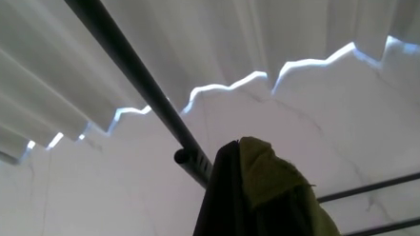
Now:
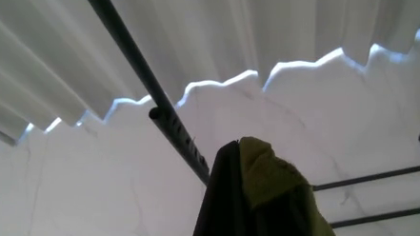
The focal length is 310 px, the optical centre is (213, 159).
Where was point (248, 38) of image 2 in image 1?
[256, 40]
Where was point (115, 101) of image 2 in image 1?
[118, 111]
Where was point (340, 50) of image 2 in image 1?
[352, 45]
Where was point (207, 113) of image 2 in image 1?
[215, 120]
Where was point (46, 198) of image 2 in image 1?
[54, 219]
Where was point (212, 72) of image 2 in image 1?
[218, 76]
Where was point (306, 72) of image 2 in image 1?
[316, 71]
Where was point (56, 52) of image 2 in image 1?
[53, 68]
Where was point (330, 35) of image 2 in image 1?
[341, 30]
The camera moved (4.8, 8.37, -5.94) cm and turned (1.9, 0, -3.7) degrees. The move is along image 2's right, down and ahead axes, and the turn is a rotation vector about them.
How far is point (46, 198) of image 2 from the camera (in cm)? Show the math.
Same point in image 1: (54, 219)
Lens distortion: small
Without the rotation = (54, 219) rotated by (-1.9, 0, 3.7) degrees = (49, 219)
Parallax in y = 219 - 198 = 21 px
Pixels from centre = 219 - 159 = 60 px
Depth = (focal length × move down - pixels from centre × move ahead) / parallax = (310 × 8.37 - 60 × (-5.94)) / 21 = (2594.7 - (-356.4)) / 21 = 2951.1 / 21 = 140.5 cm
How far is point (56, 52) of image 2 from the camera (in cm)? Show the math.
Same point in image 1: (53, 68)
Lens distortion: small
Without the rotation = (53, 68) rotated by (-1.9, 0, 3.7) degrees = (60, 69)
Parallax in y = 69 - 52 = 17 px
Pixels from centre = 69 - 159 = -90 px
Depth = (focal length × move down - pixels from centre × move ahead) / parallax = (310 × 8.37 - (-90) × (-5.94)) / 17 = (2594.7 - 534.6) / 17 = 2060.1 / 17 = 121.2 cm
